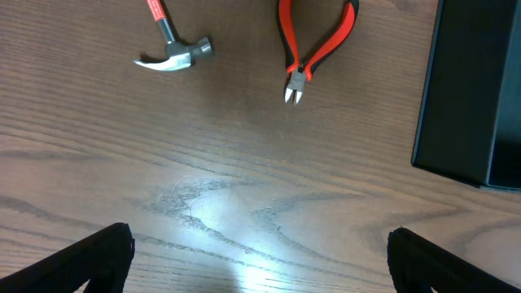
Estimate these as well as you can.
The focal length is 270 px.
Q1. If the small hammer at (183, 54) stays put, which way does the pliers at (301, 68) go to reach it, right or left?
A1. left

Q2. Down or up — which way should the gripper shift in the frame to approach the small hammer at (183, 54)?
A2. up

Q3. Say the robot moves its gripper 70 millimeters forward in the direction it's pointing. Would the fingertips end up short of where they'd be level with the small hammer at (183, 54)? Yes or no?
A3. yes

